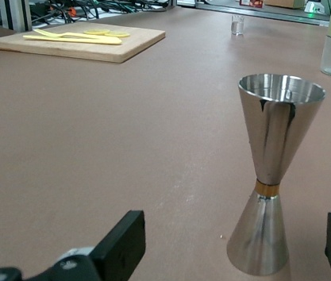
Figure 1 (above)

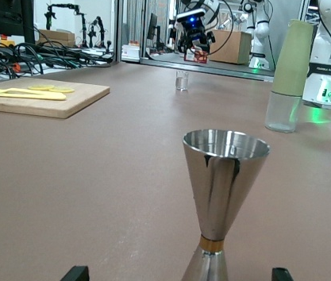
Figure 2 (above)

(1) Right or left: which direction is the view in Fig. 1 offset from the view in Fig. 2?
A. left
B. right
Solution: A
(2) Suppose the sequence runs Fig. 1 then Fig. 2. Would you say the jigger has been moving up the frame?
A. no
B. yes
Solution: A
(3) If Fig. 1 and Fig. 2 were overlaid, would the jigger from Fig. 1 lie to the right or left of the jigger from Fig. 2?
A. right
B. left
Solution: A
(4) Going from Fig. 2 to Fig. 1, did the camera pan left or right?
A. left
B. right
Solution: A
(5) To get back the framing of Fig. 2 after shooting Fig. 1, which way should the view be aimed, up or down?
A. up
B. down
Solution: A
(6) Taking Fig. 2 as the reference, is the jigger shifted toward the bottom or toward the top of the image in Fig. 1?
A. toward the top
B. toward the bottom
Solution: A
